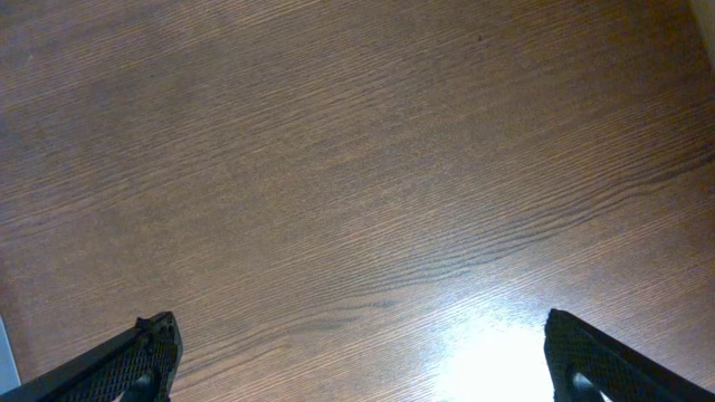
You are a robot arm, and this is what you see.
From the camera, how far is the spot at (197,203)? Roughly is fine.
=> 0.31 m
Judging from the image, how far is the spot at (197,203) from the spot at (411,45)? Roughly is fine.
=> 0.24 m
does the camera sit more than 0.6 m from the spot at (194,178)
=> no
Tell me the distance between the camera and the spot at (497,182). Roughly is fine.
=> 0.33 m
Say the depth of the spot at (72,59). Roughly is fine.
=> 0.31 m
